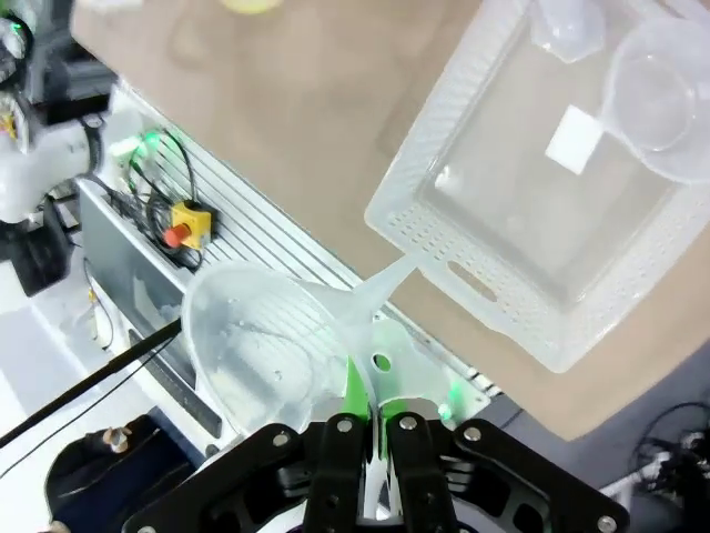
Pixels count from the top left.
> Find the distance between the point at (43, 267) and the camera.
206 cm.
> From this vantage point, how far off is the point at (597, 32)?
24 cm.
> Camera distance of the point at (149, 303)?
96 cm.
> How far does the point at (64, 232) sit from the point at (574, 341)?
262 cm.
